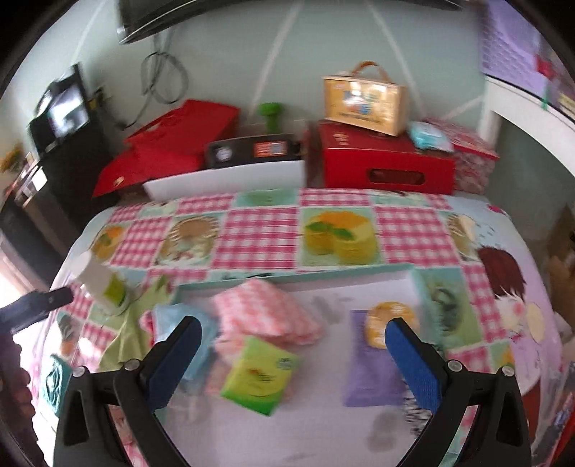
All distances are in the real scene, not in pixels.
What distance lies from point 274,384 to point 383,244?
0.230 meters

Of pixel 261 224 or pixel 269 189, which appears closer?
pixel 261 224

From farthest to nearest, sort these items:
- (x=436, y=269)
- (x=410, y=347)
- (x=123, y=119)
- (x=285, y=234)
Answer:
1. (x=123, y=119)
2. (x=285, y=234)
3. (x=436, y=269)
4. (x=410, y=347)

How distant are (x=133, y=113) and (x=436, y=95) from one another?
104.6 centimetres

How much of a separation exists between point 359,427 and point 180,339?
18.1 centimetres

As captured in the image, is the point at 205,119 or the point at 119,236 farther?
the point at 205,119

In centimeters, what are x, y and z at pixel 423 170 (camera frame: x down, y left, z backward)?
(-18.7, -29.9, -40.8)

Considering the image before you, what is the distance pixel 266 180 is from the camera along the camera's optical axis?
429 millimetres

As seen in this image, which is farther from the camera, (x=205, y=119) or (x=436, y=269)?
(x=205, y=119)

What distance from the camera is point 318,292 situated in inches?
9.96

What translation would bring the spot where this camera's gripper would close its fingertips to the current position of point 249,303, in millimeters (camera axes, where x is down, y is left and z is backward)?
(10, 40, -70)

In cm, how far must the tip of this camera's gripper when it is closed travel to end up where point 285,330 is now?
6.0

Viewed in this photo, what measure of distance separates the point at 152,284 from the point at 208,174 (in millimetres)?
260

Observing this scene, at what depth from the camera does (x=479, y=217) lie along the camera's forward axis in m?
0.303

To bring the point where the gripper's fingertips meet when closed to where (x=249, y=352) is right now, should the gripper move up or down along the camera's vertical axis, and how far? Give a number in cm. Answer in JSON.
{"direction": "down", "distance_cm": 4.6}

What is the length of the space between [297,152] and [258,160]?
7.9 centimetres

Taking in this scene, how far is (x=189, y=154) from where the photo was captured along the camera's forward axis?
40.3 centimetres

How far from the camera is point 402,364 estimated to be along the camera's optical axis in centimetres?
8.0

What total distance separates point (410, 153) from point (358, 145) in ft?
0.397

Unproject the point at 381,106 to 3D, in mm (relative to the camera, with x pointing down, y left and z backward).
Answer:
(-338, -208, -395)

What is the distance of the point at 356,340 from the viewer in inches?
7.93

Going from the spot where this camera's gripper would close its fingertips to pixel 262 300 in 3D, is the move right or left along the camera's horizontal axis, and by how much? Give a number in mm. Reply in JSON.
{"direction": "left", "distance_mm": 28}

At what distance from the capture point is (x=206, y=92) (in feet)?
1.722

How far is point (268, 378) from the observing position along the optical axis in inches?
6.30

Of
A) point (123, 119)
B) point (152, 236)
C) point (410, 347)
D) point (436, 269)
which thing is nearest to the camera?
point (410, 347)

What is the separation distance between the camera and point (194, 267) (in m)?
0.302

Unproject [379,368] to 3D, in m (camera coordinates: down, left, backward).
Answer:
(0.107, -0.083, -0.175)
